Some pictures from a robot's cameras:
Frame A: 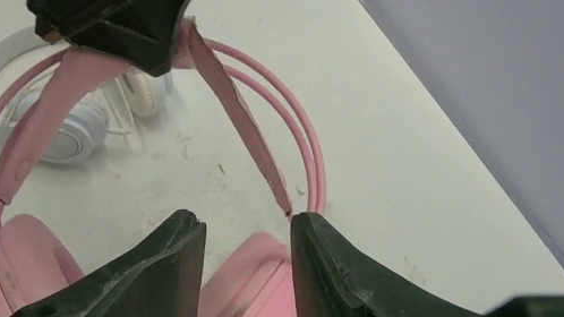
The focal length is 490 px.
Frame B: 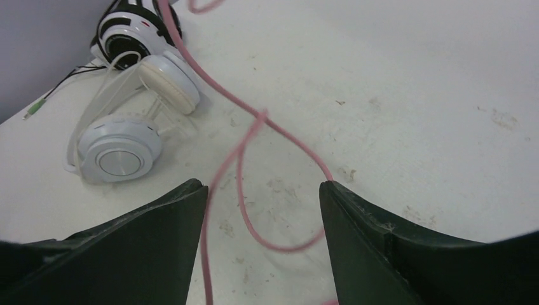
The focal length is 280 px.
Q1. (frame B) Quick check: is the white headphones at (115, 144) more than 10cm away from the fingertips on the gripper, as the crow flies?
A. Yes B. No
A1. A.

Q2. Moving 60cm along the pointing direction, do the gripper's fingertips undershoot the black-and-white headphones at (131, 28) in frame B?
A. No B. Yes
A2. A.

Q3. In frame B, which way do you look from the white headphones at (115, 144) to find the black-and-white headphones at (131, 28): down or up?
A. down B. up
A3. B.

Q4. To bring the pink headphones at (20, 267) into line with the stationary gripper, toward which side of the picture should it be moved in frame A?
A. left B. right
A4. B.

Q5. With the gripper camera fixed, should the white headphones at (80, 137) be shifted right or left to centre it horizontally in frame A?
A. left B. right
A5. B.

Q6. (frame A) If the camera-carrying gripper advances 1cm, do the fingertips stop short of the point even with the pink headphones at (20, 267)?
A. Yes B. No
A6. A.

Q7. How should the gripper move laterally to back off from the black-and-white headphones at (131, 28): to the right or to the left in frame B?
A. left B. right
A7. B.

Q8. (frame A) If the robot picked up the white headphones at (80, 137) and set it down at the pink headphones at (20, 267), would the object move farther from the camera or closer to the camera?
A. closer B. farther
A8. A.

